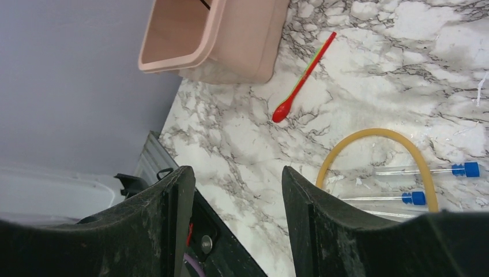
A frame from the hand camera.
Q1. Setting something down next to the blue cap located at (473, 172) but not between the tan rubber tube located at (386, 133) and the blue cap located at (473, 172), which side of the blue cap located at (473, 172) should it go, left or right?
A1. right

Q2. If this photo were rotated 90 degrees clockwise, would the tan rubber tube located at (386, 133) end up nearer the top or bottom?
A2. bottom

